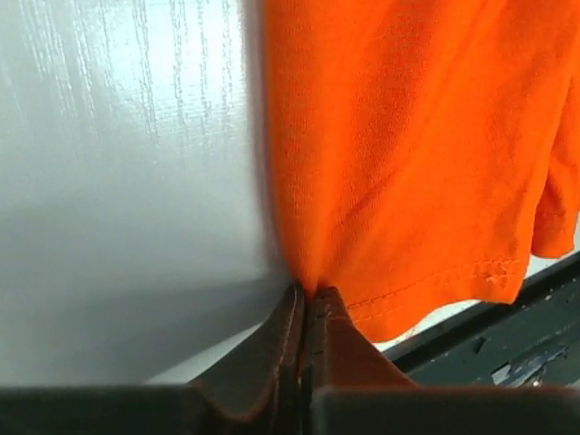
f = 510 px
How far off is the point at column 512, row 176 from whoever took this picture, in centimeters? 15.8 cm
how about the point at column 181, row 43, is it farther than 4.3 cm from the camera yes
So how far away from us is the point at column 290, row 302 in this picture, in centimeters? 12.4 cm
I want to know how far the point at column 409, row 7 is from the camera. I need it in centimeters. 11.3 cm
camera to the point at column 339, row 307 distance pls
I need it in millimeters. 119 mm
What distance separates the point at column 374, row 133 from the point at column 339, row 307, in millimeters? 43 mm
